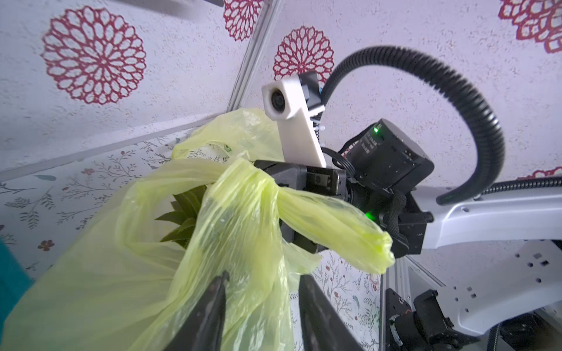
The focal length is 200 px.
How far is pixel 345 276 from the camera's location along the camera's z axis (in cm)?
50.3

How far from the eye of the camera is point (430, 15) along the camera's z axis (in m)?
0.466

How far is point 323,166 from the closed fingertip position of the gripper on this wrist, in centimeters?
11.3

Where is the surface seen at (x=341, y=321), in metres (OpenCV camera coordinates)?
(0.025, 0.046, 0.065)

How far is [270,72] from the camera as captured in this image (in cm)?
70.6

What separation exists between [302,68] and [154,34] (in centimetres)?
42.9

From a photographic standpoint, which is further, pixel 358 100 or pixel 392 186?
pixel 358 100

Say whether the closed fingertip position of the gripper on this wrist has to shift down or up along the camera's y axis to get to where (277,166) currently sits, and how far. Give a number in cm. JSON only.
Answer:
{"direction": "up", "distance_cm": 5.6}

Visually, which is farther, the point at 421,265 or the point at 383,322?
the point at 421,265

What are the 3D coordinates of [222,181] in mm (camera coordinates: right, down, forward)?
(-29, 5, 125)

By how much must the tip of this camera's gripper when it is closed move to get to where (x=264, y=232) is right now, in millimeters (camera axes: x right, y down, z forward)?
(-2, -18, 22)

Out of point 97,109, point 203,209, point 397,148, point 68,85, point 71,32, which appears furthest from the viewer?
point 97,109

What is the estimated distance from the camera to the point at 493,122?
95mm

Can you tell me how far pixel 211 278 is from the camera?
10.8 centimetres

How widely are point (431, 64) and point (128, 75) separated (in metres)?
0.517

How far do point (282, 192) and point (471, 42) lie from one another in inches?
25.01

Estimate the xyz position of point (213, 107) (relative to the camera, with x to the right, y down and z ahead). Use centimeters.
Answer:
(-19.8, -22.9, 72.4)

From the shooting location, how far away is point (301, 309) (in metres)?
0.089

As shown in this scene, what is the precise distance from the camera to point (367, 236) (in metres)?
0.104

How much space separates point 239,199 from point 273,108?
9.1 centimetres

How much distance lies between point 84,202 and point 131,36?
0.307 metres

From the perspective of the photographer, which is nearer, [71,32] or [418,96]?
[71,32]

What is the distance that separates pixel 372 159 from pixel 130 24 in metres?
0.472

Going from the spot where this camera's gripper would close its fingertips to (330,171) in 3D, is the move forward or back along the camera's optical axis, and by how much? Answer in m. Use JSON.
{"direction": "forward", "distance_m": 0.070}

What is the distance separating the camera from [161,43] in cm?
43.5

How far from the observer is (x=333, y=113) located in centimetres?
65.6

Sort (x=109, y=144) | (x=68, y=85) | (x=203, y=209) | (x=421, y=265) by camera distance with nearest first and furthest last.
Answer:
(x=203, y=209) → (x=68, y=85) → (x=109, y=144) → (x=421, y=265)
